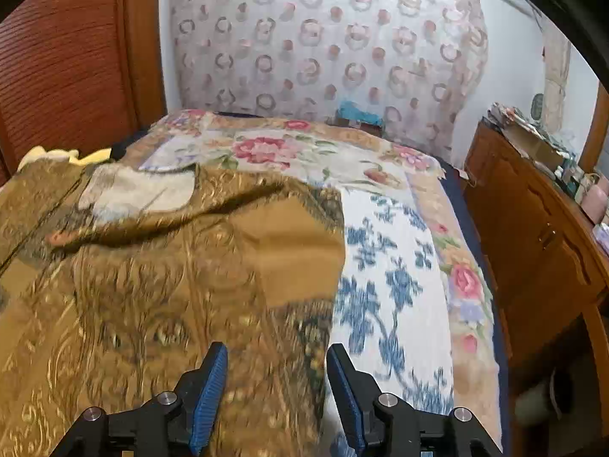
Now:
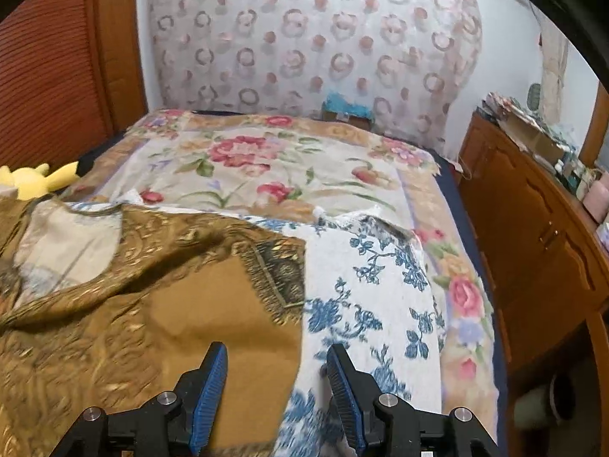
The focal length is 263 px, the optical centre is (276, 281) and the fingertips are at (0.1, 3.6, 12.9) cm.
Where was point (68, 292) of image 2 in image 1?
[156, 214]
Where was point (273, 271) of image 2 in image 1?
[322, 205]
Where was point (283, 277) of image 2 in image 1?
[329, 208]
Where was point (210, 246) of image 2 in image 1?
[272, 191]
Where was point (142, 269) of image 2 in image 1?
[224, 200]
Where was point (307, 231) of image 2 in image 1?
[339, 189]
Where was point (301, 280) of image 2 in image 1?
[341, 212]
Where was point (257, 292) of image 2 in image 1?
[312, 215]
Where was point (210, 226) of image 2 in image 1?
[274, 177]
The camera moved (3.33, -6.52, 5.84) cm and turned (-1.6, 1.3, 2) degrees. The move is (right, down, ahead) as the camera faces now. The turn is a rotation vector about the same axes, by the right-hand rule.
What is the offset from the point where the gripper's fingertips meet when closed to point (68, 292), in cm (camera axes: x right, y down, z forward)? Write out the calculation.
Match in image 1: (156, 214)
Lens distortion: too large to triangulate
Depth by eye ≈ 13.7 cm
Right of the camera ≈ -14.1 cm
Down from the camera ≈ 0.7 cm
Offset = (right, down, depth) − fingertips = (-14.1, 0.7, 13.7) − (0.1, 3.6, 12.9) = (-14.2, -2.9, 0.8) cm
If I closed now, would that point be between the fingertips? no
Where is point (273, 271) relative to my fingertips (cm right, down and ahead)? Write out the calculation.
Match in image 1: (322, 205)
Lens distortion: small
With the camera's turn undone = (322, 205) rotated by (1.6, -1.3, -2) degrees = (313, 196)
Parallax in y = 196 − 271 = -75 px
Pixels from centre = 196 − 281 = -85 px
Depth = (focal length × move down − pixels from centre × move ahead) / parallax = (263 × (-6.52) − (-85) × 5.84) / (-75) = (-1714.76 − (-496.4)) / (-75) = -1218.36 / (-75) = 16.2 cm
Right of the camera = (x − centre x) × depth / focal length = (273 − 276) × 16.2 / 263 = -0.2 cm
Down from the camera = (y − centre y) × depth / focal length = (271 − 281) × 16.2 / 263 = -0.6 cm
Offset = (right, down, depth) − fingertips = (-0.2, -0.6, 16.2) − (0.1, 3.6, 12.9) = (-0.3, -4.2, 3.3) cm
If I closed now, would that point be between the fingertips? no
